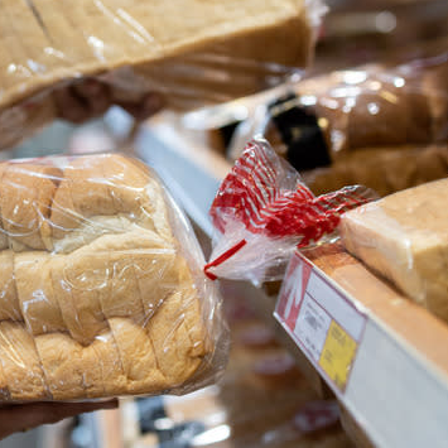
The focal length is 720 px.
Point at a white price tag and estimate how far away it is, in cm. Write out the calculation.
Location: (321, 321)
Opposite edges: (292, 258), (348, 379)
Apparent size = sqrt((348 - 292)^2 + (379 - 258)^2) = 133 px
Real size ≈ 6.9 cm
Distance = focal length * real size / apparent size = 720 * 6.9 / 133 = 37.4 cm
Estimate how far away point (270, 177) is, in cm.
44.0
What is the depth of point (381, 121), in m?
0.58
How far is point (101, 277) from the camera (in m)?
0.42
